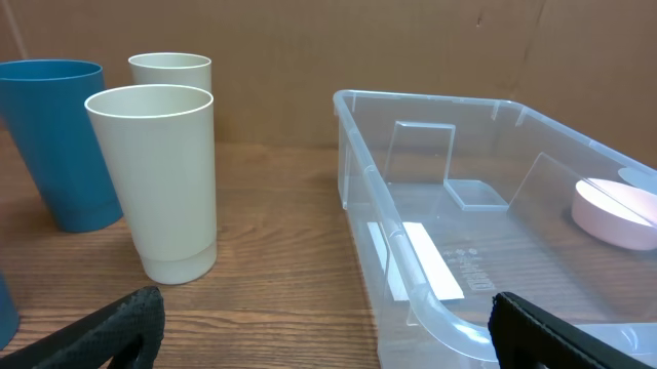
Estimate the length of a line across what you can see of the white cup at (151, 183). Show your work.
True size ≈ 17.6 cm
Edge pixels: (148, 85), (154, 279)
Size in the image = √((154 - 148)² + (279 - 85)²) = 194 px
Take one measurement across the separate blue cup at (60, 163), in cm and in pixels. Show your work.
True size ≈ 17.6 cm
Edge pixels: (46, 60), (70, 230)
Size in the image = √((70 - 46)² + (230 - 60)²) = 172 px
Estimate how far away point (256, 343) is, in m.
0.266
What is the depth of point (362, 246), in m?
0.346
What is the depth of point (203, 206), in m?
0.287
